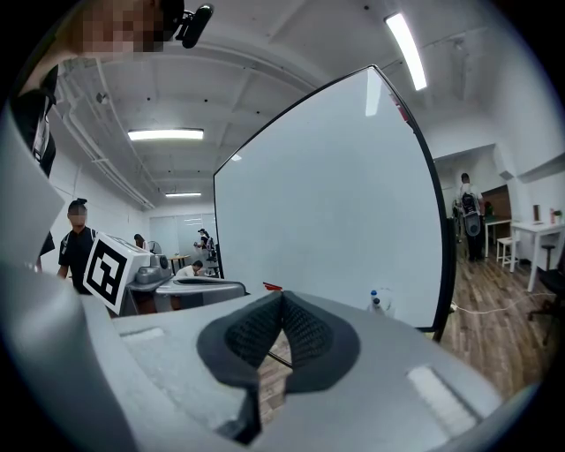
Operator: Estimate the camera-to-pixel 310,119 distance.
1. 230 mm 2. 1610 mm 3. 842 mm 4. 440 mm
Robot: 4.
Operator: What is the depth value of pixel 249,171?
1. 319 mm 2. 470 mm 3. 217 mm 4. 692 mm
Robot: 4.
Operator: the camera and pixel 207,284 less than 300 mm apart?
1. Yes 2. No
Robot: 1.
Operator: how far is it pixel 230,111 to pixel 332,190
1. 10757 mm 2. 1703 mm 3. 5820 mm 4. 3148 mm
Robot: 4.
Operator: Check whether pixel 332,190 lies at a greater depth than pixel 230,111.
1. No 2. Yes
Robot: 1.
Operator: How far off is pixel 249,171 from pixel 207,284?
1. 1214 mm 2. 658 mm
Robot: 2.
